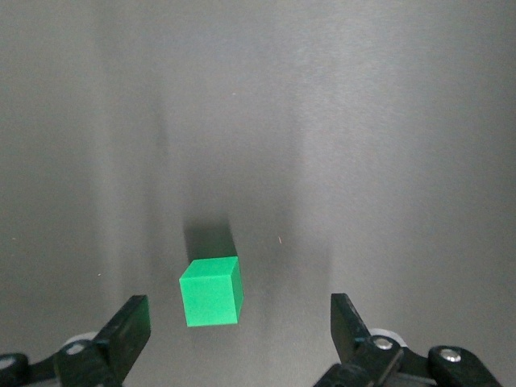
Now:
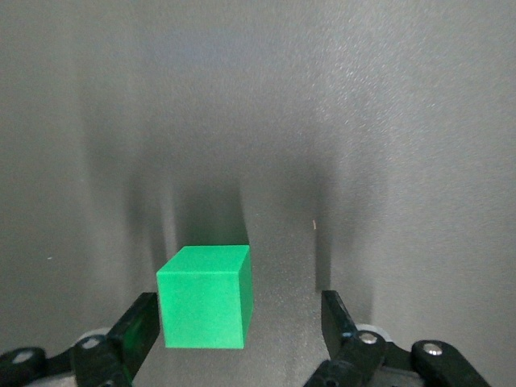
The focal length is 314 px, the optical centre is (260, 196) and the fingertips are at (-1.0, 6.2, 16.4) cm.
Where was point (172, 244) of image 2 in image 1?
[185, 259]
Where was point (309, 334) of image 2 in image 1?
[282, 314]
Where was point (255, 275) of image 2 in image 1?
[243, 276]
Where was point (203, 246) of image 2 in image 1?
[207, 259]
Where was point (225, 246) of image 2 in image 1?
[221, 258]
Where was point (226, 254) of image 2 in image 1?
[223, 263]
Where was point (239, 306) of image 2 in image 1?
[233, 298]
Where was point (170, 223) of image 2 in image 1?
[183, 245]
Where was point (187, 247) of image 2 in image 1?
[196, 260]
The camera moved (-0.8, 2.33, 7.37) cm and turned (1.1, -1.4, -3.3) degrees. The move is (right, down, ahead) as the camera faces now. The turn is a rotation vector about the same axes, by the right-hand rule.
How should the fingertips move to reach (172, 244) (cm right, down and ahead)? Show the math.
Match in image 1: (185, 259)
Lens distortion: small
Without the rotation = (185, 259) rotated by (-1.1, 1.4, 3.3) degrees = (189, 261)
Shift in x = 189 - 172 = 17 px
Pixels from centre = 189 - 260 = -71 px
Depth = (focal length * move right - pixels from centre * move ahead) / shift = (314 * (-0.8) - (-71) * 7.37) / 17 = (-251.2 - (-523.27)) / 17 = 272.07 / 17 = 16.0 cm
Right of the camera = (x - centre x) * depth / focal length = (172 - 260) * 16.0 / 314 = -4.5 cm
Down from the camera = (y - centre y) * depth / focal length = (244 - 196) * 16.0 / 314 = 2.4 cm
Offset = (right, down, depth) - fingertips = (-4.5, 2.4, 16.0) - (-1.0, 6.2, 16.4) = (-3.5, -3.8, -0.4) cm
If I closed now, would that point be between the fingertips? no
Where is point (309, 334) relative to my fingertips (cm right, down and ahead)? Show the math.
Match in image 1: (282, 314)
Lens distortion: small
Without the rotation = (282, 314) rotated by (-1.1, 1.4, 3.3) degrees = (283, 322)
Shift in x = 283 - 309 = -26 px
Pixels from centre = 283 - 260 = 23 px
Depth = (focal length * move right - pixels from centre * move ahead) / shift = (314 * (-0.8) - 23 * 7.37) / (-26) = (-251.2 - 169.51) / (-26) = -420.71 / (-26) = 16.2 cm
Right of the camera = (x - centre x) * depth / focal length = (309 - 260) * 16.2 / 314 = 2.5 cm
Down from the camera = (y - centre y) * depth / focal length = (334 - 196) * 16.2 / 314 = 7.1 cm
Offset = (right, down, depth) - fingertips = (2.5, 7.1, 16.2) - (-1.0, 6.2, 16.4) = (3.5, 0.9, -0.2) cm
If I closed now, would that point be between the fingertips? maybe
